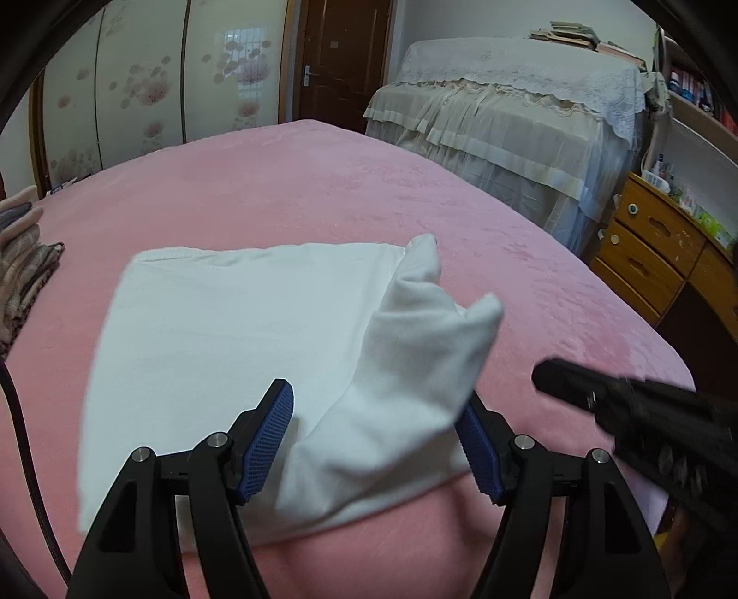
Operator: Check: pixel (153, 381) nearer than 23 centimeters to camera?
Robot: yes
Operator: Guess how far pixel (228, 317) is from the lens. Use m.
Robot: ~0.198 meters
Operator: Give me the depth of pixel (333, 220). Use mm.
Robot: ~320 millimeters
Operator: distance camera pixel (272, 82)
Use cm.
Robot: ~144.1 centimeters
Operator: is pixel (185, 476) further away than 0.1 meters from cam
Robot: no
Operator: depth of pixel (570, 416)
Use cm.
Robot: ~15.8 centimeters
